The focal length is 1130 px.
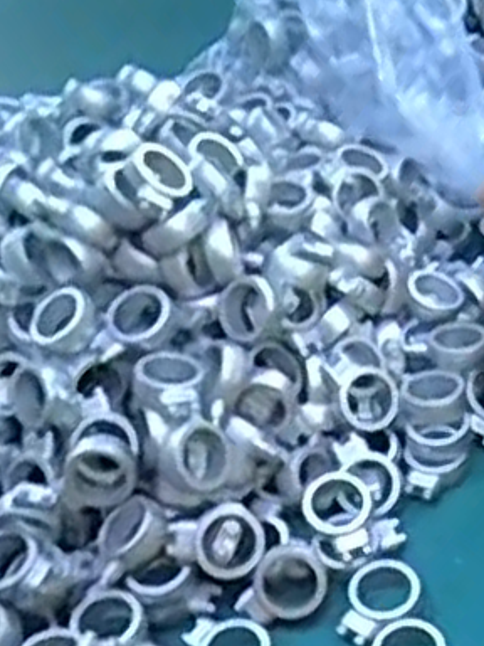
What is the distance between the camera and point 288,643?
39.5 centimetres

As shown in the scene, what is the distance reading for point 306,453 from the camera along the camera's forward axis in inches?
17.12

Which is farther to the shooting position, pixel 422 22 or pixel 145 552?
pixel 422 22

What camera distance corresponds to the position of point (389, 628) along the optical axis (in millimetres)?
382

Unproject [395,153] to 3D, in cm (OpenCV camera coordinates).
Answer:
(7.2, -7.9, 53.2)

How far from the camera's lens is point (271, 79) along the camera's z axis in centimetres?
61.7

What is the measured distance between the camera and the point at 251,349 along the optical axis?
1.446 ft

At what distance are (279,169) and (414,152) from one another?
7.3 cm

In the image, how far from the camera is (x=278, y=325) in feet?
1.438

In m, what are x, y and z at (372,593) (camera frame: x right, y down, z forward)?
(0.047, 0.098, 0.403)

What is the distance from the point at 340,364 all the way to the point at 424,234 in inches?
4.70

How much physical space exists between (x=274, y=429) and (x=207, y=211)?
3.55 inches

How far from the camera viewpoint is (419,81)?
531 mm

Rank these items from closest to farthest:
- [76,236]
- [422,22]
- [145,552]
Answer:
[145,552], [76,236], [422,22]

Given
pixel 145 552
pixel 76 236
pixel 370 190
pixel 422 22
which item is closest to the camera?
pixel 145 552

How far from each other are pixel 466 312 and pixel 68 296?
16.5 cm

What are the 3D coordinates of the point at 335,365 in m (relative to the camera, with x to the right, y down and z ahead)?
(0.037, 0.017, 0.442)

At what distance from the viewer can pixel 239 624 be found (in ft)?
1.300

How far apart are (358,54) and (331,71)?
18 mm

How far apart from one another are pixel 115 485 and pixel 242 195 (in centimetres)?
12.7

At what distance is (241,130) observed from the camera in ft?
1.740

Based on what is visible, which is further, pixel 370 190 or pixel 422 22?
pixel 422 22

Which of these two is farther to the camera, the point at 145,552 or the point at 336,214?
the point at 336,214
